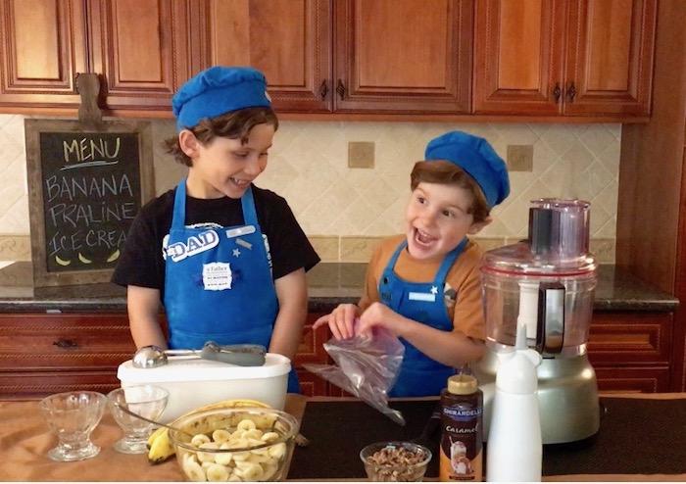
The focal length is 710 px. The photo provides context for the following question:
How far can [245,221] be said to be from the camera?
1513mm

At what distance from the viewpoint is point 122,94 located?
2271 millimetres

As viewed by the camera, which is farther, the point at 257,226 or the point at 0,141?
the point at 0,141

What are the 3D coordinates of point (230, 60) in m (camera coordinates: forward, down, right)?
(2.25, -0.58, -0.36)

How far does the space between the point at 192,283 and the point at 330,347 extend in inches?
15.4

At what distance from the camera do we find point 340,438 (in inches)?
43.8

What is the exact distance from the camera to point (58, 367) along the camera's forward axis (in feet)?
7.07

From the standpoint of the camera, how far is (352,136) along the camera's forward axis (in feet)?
8.53

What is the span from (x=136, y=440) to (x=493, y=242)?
186 cm

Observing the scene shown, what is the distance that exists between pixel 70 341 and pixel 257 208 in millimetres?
956

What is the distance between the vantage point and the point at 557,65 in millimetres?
2311

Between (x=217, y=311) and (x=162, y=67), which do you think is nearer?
(x=217, y=311)

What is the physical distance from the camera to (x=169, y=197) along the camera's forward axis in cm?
153

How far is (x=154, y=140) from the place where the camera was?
101 inches

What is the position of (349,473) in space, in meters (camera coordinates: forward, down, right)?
(0.99, 0.32, 0.01)

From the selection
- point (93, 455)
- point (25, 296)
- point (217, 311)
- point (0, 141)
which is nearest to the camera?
point (93, 455)

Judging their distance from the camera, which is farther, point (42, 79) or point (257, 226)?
point (42, 79)

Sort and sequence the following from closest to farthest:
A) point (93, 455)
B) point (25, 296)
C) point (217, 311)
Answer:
point (93, 455) < point (217, 311) < point (25, 296)

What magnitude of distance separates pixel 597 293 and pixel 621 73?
2.41 ft

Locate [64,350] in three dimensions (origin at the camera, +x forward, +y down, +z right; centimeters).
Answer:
(215, 33, -84)

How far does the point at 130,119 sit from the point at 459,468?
1921mm

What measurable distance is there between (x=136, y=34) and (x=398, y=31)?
83 cm

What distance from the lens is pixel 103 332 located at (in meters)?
2.14
